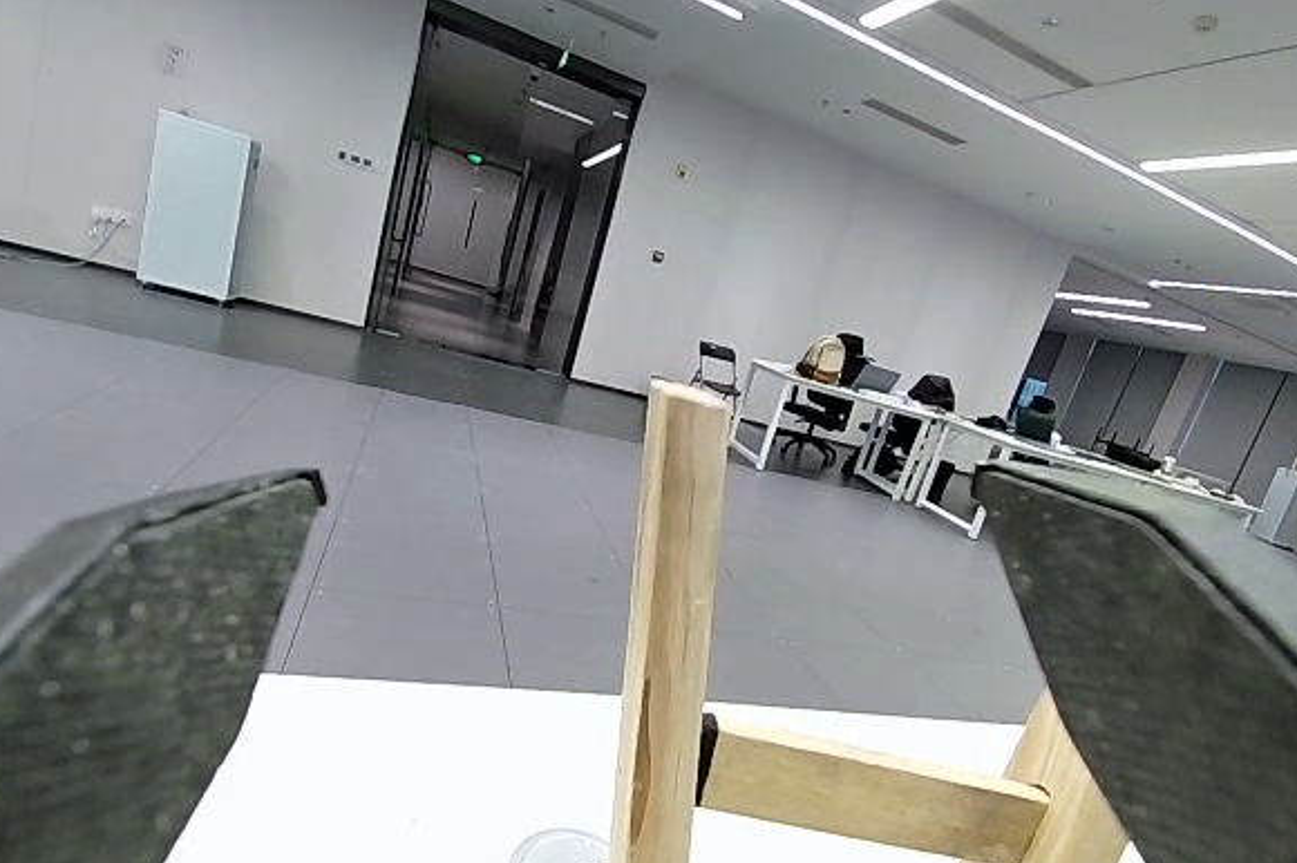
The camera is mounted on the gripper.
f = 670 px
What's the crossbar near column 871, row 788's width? 28 mm
